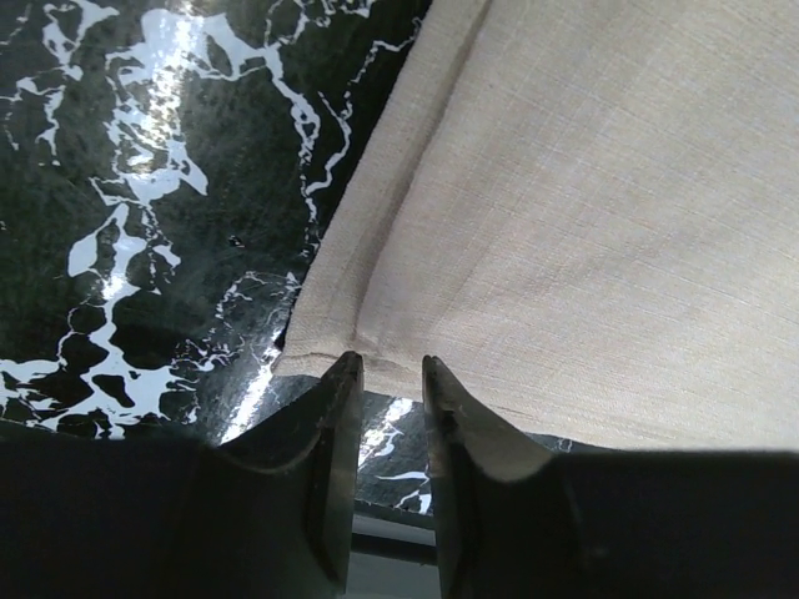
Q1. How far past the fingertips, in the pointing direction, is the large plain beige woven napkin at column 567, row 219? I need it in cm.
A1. approx. 3.1 cm

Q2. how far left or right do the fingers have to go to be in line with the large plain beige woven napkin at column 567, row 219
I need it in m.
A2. 0.051 m to the right

